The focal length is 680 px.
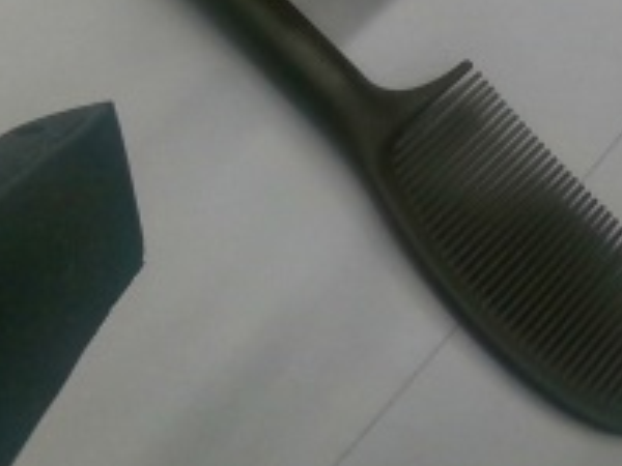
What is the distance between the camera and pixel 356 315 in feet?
0.569

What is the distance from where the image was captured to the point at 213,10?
0.189 meters

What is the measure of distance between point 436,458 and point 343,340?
0.119 ft

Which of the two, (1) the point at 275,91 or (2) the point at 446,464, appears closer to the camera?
(2) the point at 446,464

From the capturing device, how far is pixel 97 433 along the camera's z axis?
166 mm

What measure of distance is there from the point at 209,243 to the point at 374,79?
65 millimetres

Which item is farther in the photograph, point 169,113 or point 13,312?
point 169,113

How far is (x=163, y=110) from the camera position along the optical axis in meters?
0.188

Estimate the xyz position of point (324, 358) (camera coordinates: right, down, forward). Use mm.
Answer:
(4, 31, 170)

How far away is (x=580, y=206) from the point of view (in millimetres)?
180

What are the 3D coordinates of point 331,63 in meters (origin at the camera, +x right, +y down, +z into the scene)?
(0.006, -0.045, 0.179)

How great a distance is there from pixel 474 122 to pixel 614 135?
0.146 feet

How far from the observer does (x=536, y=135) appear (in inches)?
7.39

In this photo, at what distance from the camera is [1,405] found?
7.1 centimetres

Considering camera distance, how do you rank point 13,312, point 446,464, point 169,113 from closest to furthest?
point 13,312 < point 446,464 < point 169,113

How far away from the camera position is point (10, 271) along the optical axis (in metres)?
0.071

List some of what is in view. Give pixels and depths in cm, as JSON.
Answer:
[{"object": "comb", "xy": [514, 237], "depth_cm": 17.5}]

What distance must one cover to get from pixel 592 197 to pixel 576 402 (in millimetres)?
58
